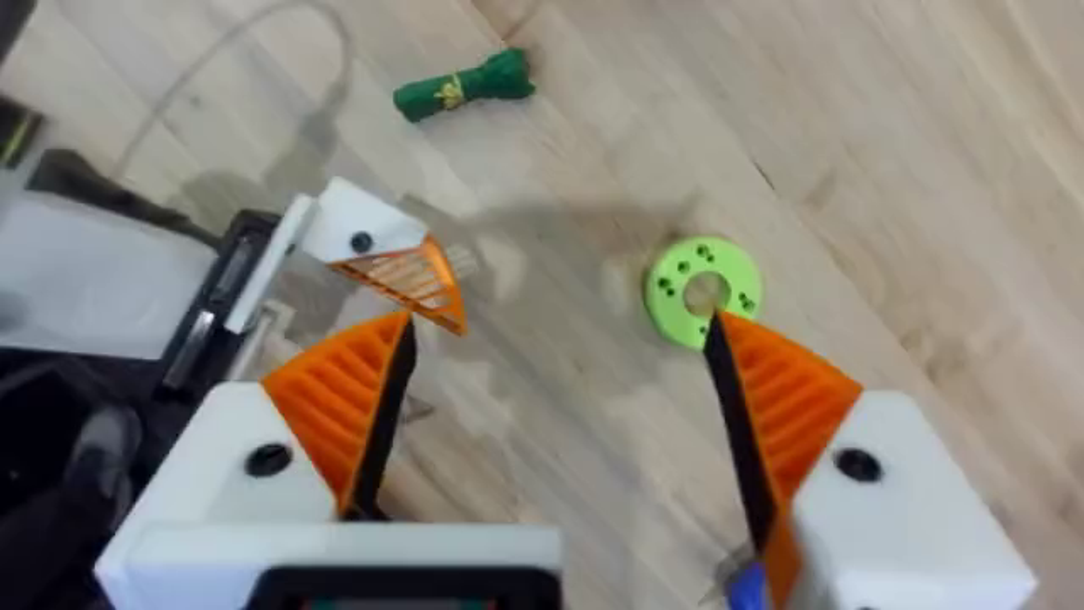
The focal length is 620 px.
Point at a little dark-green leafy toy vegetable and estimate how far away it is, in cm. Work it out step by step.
Location: (464, 85)
Endpoints: (392, 100), (528, 70)
Size in the image = sqrt((528 - 392)^2 + (100 - 70)^2) = 139 px
Real size ≈ 9.9 cm
Distance = focal length * real size / size in the image = 620 * 9.9 / 139 = 44.2 cm
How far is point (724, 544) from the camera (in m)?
0.528
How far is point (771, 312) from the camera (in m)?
0.503
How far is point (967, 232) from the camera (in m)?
0.507
